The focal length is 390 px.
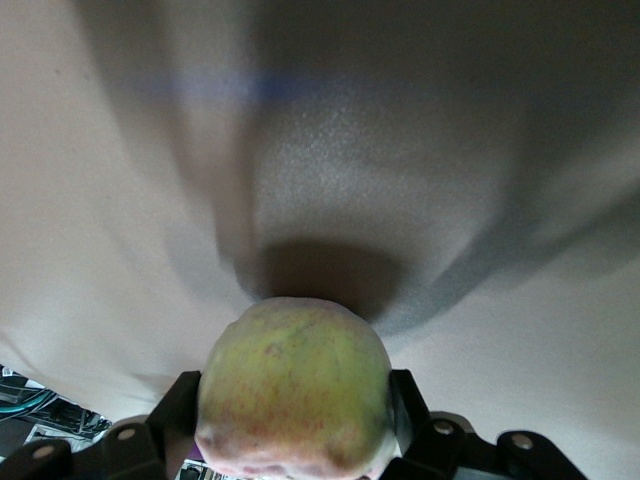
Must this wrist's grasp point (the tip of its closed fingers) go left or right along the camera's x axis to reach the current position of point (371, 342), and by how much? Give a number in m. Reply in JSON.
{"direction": "right", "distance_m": 0.029}

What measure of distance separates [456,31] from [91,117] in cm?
9.5

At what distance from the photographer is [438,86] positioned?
7.8cm

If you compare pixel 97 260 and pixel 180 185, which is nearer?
pixel 180 185

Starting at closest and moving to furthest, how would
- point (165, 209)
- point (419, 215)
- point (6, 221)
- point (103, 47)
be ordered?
point (103, 47), point (419, 215), point (165, 209), point (6, 221)

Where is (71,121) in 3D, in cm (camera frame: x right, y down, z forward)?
(-7.1, -3.4, 10.8)

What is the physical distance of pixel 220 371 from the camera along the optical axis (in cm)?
13.1

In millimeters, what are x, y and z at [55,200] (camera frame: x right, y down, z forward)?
(-101, -16, 145)

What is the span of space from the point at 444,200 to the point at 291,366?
0.07 m

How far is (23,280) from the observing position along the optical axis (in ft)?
0.74

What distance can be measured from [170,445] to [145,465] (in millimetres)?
35

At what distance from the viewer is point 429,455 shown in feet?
0.31

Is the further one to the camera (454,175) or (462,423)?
(462,423)

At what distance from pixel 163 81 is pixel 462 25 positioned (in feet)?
0.22

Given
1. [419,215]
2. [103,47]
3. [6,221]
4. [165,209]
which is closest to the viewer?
[103,47]

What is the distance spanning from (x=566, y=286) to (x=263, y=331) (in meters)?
0.10

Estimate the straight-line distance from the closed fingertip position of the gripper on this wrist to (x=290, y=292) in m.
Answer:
0.04

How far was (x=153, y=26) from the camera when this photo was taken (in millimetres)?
80

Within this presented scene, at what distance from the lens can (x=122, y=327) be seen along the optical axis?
26.4 cm

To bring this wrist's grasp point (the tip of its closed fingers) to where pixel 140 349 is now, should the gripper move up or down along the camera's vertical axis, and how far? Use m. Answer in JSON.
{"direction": "down", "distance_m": 0.025}

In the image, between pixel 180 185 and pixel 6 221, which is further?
pixel 6 221

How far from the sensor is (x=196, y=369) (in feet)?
1.05

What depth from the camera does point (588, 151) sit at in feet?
0.27

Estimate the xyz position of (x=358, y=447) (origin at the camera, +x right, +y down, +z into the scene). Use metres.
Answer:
(0.011, 0.064, 0.120)

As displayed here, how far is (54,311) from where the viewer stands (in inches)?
10.41

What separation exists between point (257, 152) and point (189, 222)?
0.05 metres

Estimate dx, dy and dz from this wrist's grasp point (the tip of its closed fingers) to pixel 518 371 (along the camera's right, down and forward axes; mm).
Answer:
(106, 3, 22)
